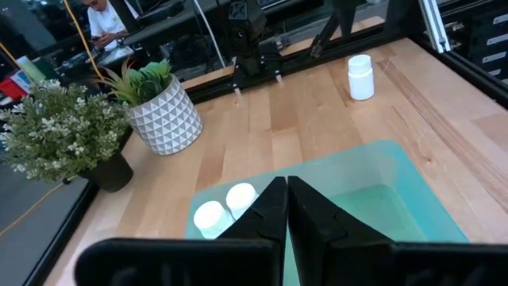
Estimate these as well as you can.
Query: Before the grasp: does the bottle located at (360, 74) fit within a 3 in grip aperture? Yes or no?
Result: yes
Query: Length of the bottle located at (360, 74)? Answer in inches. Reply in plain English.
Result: The span of the bottle located at (360, 74) along its longest direction is 3 in.
